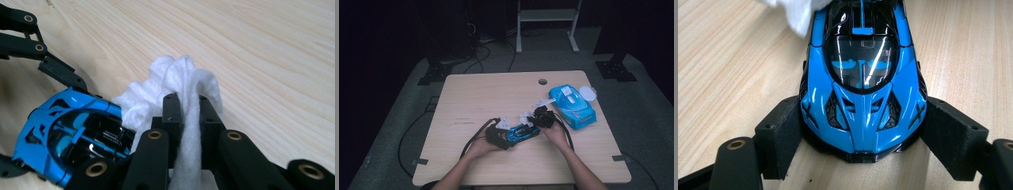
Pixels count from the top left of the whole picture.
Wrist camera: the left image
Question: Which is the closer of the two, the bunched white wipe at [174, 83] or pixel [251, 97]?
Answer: bunched white wipe at [174, 83]

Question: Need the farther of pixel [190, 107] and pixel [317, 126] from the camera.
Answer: pixel [317, 126]

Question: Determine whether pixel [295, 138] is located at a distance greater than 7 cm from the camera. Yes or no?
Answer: Yes.

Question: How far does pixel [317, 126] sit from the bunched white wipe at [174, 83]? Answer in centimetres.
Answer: 13.1

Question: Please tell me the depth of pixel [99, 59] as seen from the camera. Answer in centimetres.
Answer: 18.6

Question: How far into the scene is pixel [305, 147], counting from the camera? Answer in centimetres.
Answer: 13.4

